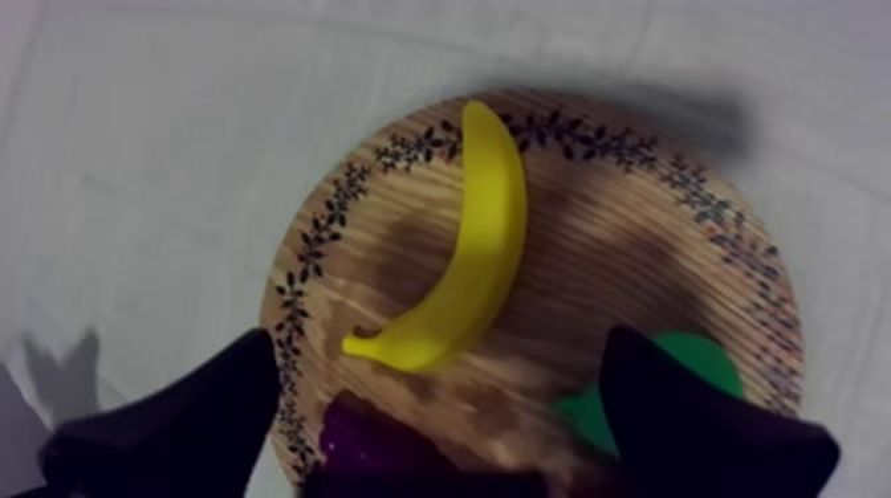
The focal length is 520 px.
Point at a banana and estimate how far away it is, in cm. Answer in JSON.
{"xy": [438, 329], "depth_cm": 24.4}
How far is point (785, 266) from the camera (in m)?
0.22
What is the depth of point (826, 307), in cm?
21.6
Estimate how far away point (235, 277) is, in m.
0.32
